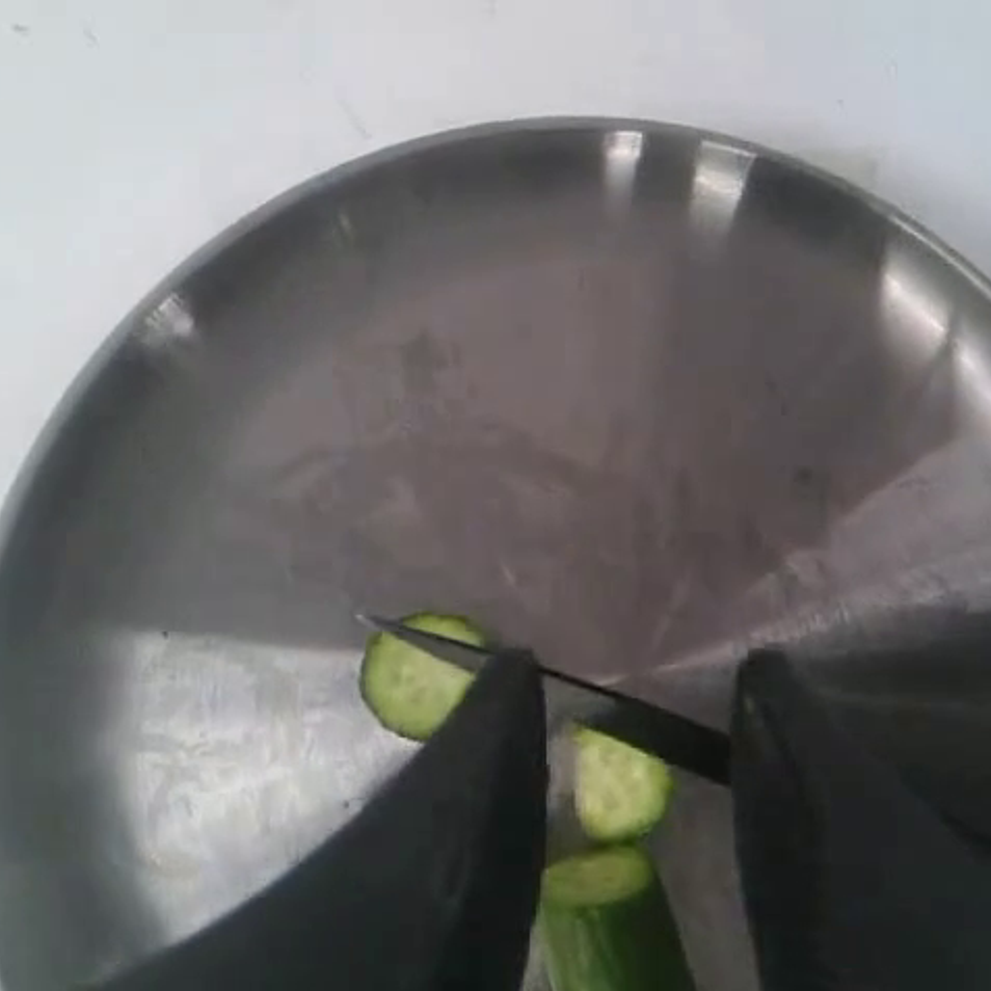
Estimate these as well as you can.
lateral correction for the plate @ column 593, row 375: Left
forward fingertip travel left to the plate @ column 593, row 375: 5.4 in
